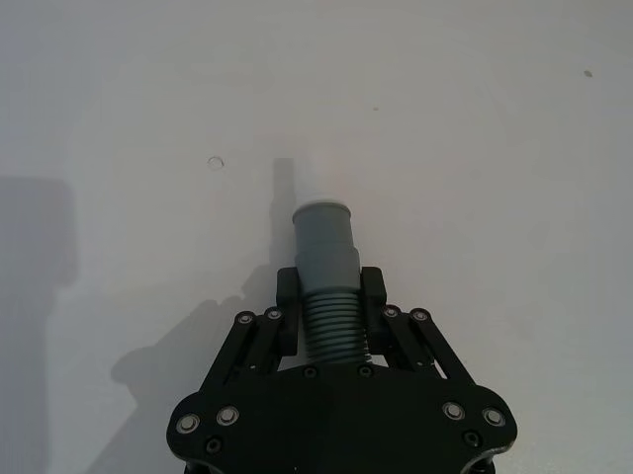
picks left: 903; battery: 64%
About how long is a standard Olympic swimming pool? 50 metres
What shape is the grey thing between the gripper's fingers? Roughly a cylinder, like a tube
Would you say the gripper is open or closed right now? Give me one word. Closed
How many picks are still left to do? 903 picks
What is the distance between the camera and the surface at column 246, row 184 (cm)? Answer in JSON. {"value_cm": 19.5}
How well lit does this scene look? Rather dim, with soft shadows
